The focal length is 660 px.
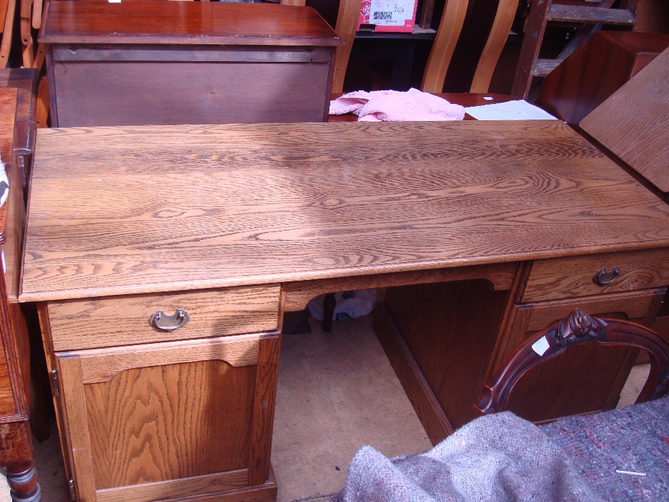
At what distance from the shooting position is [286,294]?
1.40 metres

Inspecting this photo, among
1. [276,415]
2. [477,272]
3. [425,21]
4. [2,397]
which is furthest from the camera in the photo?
[425,21]

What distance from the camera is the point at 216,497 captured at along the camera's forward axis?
166 centimetres

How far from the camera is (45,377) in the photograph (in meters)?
1.79

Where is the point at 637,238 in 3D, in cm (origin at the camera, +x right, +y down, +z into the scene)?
(73, -3, 158)

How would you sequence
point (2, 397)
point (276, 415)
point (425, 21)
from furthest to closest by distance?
point (425, 21) > point (276, 415) > point (2, 397)

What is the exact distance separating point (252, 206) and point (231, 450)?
1.97 ft

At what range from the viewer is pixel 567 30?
3.77m

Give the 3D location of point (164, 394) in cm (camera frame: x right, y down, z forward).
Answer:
(-38, 32, 145)

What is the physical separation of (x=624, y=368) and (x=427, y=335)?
1.95 ft

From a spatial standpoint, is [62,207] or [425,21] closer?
[62,207]

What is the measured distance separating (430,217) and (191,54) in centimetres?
93

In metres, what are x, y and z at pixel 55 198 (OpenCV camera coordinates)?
(-0.61, -0.11, 1.44)

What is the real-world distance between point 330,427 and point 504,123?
1.11 meters

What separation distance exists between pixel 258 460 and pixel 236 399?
216mm

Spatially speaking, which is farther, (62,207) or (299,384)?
(299,384)

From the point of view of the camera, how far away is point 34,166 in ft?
5.11

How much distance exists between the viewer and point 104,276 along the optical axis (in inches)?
48.9

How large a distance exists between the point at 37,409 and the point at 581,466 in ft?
4.70

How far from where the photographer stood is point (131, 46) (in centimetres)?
191

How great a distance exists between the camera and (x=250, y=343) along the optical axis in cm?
144

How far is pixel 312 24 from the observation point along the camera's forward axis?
223 cm

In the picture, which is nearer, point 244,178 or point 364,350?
point 244,178
